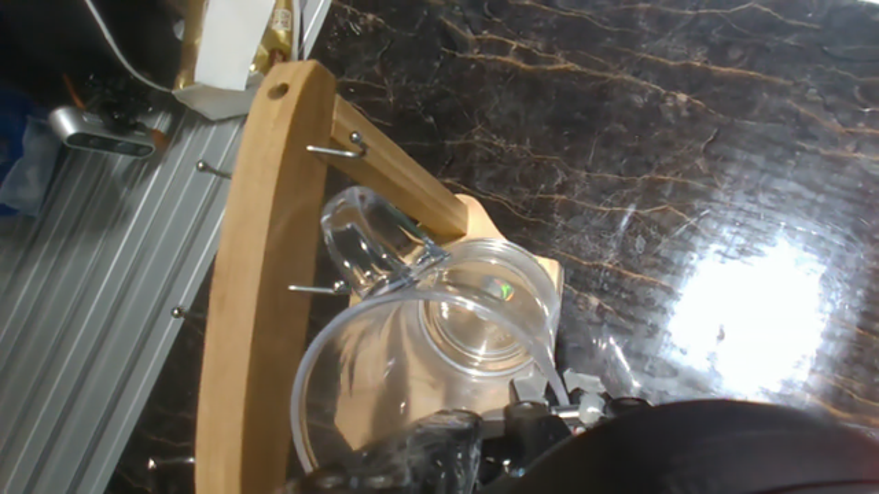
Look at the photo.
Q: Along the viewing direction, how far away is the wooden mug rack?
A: 23.8 centimetres
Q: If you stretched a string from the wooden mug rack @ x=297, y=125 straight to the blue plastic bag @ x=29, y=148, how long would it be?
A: 46.8 centimetres
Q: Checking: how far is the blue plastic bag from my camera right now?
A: 57.0 centimetres
